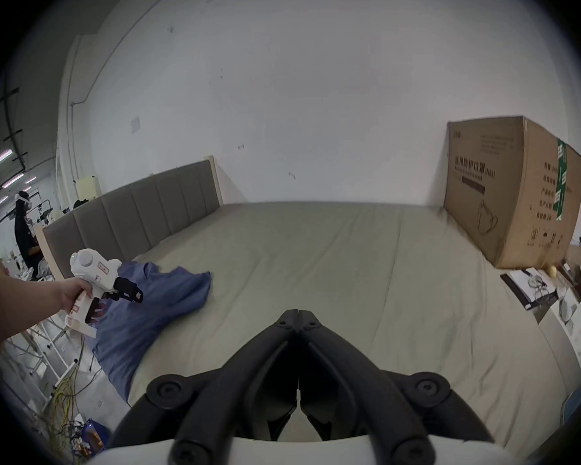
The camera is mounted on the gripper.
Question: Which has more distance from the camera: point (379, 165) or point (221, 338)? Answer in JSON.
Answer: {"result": "point (379, 165)"}

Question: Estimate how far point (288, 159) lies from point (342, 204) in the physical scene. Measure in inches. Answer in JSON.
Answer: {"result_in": 16.3}

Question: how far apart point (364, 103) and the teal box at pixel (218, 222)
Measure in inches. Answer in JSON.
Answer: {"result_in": null}

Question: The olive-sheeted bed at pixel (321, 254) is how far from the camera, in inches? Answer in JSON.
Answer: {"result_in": 22.9}

